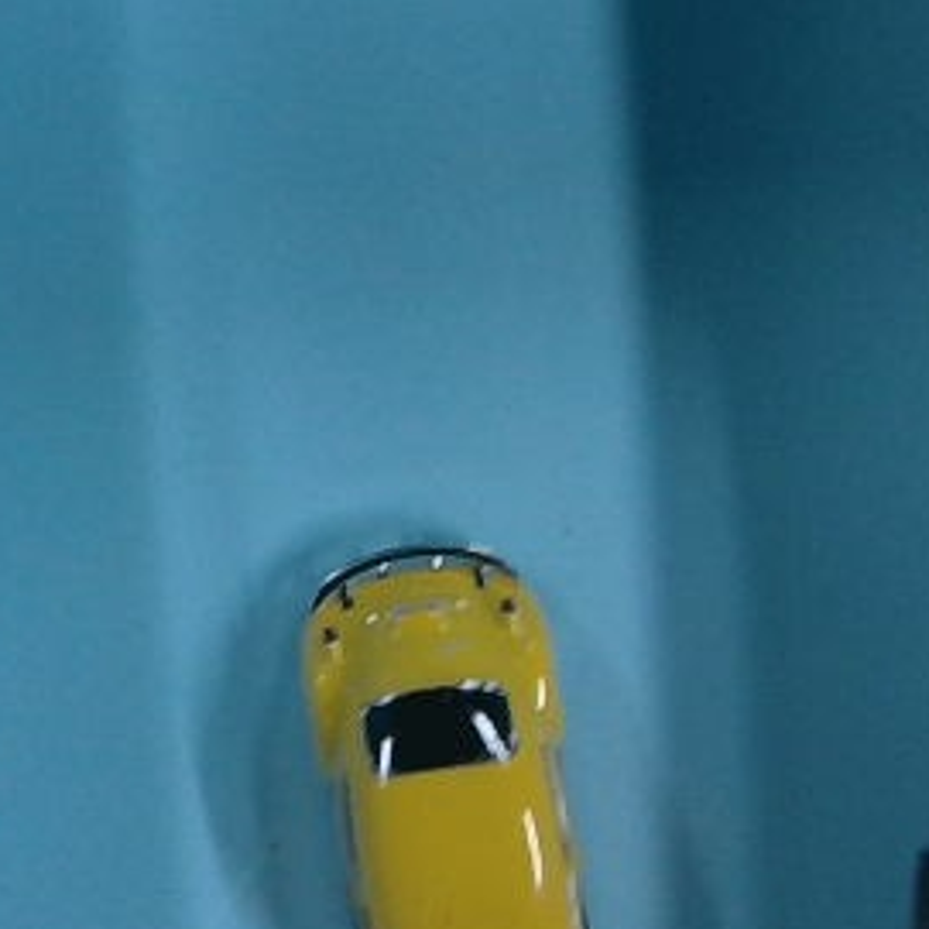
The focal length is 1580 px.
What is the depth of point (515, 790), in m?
0.280
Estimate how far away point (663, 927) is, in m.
0.328
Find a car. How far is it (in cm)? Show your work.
Location: (433, 680)
Endpoints: (350, 864), (566, 826)
Apparent span = √((566 − 350)² + (864 − 826)²) = 219 px
True span ≈ 3.9 cm
Distance from the camera = focal length × true span ÷ apparent span = 1580 × 3.9 ÷ 219 = 28.1 cm
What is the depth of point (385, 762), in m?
0.282
